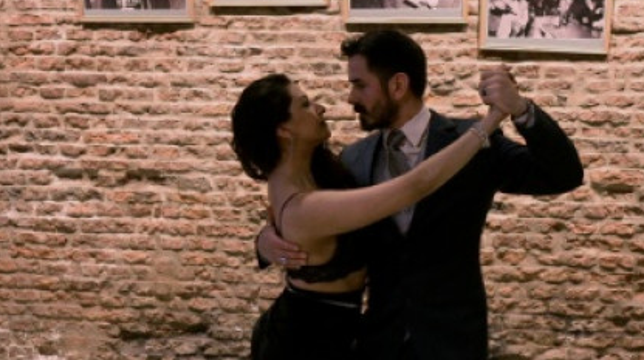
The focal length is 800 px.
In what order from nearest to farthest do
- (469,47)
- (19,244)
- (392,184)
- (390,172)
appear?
(392,184) < (390,172) < (469,47) < (19,244)

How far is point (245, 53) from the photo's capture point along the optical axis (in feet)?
12.9

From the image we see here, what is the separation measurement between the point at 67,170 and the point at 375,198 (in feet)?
8.79

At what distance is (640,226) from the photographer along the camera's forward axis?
3618 mm

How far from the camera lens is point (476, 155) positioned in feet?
6.95

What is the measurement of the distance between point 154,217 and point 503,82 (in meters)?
2.60

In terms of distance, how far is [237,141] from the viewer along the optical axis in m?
2.20

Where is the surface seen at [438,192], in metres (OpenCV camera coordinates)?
(0.32, 0.03, 2.14)

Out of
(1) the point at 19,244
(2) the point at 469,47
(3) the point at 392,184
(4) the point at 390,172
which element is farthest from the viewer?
(1) the point at 19,244

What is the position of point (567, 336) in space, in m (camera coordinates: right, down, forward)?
(1.17, 0.74, 3.75)

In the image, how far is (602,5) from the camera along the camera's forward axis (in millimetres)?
3495

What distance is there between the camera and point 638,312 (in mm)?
3670

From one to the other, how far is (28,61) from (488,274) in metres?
2.53

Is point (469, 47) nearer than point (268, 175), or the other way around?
point (268, 175)

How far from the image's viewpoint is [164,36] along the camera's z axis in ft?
13.2

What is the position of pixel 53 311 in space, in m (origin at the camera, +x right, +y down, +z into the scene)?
(-1.35, 0.66, 4.35)

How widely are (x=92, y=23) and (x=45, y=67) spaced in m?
0.33

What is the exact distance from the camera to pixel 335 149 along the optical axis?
3958mm

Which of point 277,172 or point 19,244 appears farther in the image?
point 19,244

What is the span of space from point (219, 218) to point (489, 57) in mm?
1551

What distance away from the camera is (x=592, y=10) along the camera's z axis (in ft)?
11.5

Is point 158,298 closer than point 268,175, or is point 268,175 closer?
point 268,175

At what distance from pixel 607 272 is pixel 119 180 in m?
2.44
